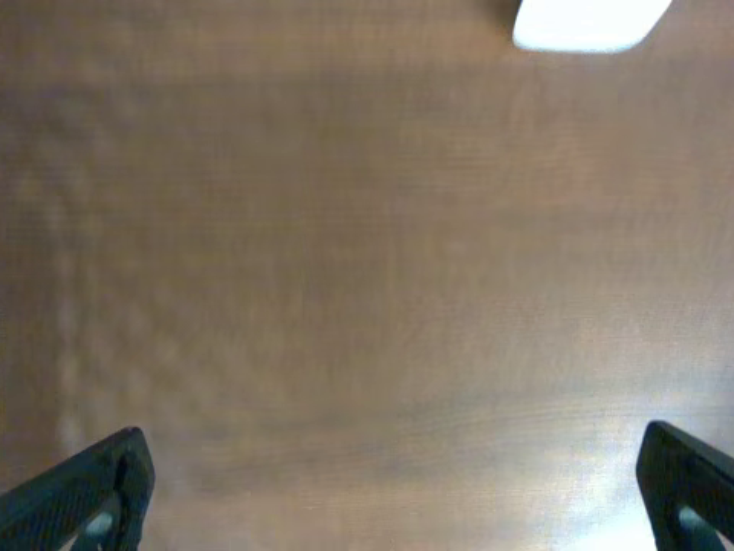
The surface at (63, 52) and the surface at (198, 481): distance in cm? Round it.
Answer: 30
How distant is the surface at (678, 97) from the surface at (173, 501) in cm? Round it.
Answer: 44
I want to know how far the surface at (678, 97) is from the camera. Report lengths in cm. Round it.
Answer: 34
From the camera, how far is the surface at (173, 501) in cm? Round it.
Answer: 33
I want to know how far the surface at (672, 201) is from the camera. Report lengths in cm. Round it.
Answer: 33
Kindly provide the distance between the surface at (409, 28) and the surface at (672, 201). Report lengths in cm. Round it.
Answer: 22
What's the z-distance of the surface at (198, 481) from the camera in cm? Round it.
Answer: 33
